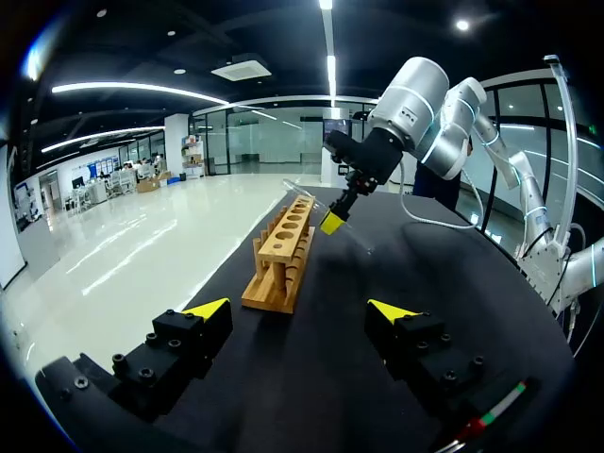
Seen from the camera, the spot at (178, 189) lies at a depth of 4.82 m.
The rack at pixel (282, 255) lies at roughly 0.21 m from the camera.
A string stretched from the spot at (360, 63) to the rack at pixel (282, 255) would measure 4.44 m.
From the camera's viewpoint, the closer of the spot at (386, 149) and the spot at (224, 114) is the spot at (386, 149).
